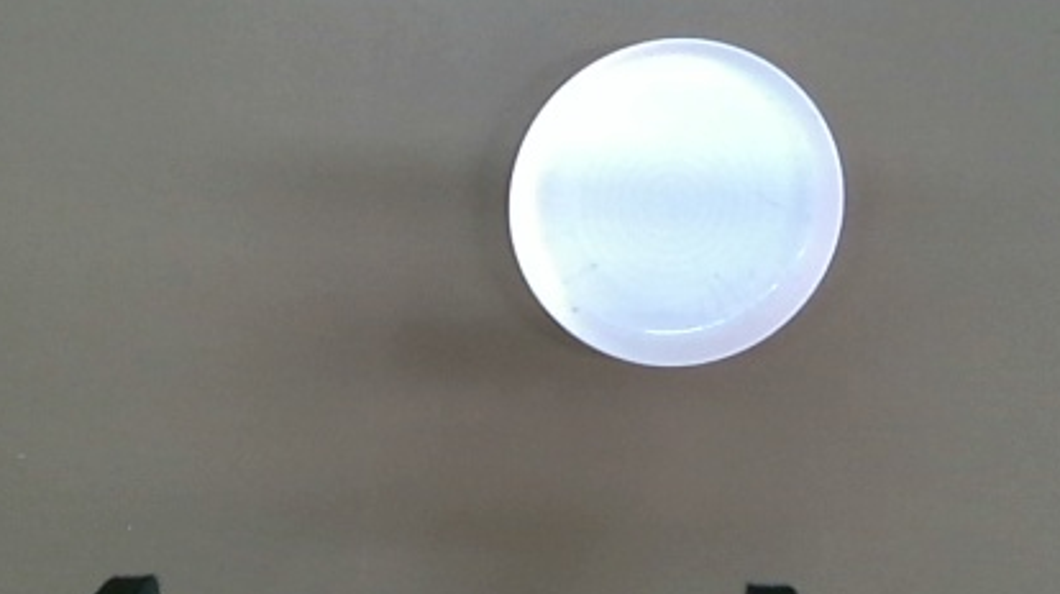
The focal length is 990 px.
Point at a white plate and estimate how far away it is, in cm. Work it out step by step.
Position in the image: (677, 193)
Edge pixels: (510, 202), (841, 202)
Apparent size = 841 - 510 = 331 px
True size ≈ 18.5 cm
Depth = focal length × true size / apparent size = 990 × 18.5 / 331 = 55.3 cm
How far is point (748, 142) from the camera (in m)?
0.554
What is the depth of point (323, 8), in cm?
54.2
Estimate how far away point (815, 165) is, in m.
0.552
